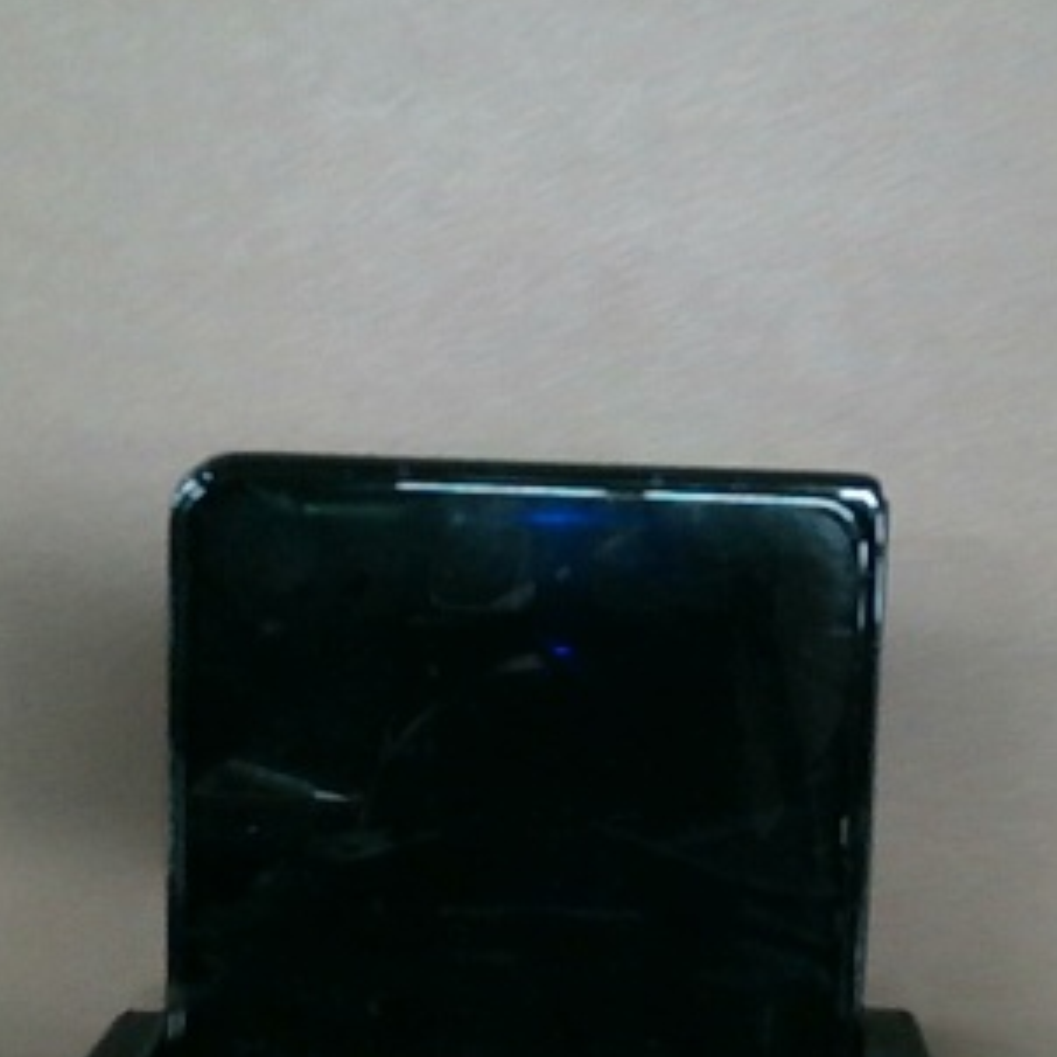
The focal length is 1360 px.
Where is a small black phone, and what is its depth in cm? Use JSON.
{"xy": [523, 729], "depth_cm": 12.8}
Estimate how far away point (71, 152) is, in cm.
15.0
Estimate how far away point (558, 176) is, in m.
0.153
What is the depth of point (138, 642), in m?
0.156
